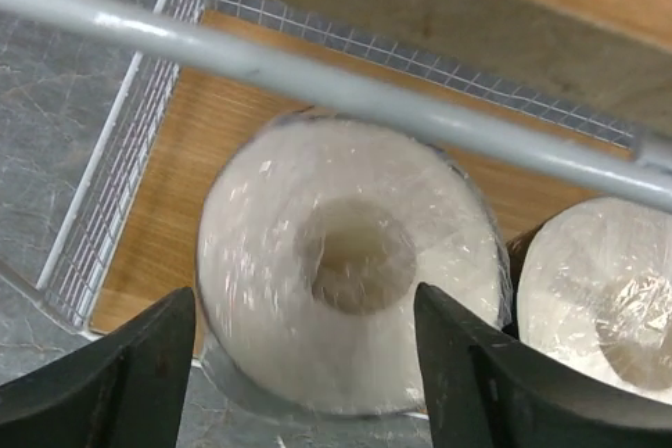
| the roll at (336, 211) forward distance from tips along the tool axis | 0.033 m. |
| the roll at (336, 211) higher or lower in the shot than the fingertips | Higher. |
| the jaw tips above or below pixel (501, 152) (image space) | Below. |
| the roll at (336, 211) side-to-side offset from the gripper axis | Right: 0.009 m. |
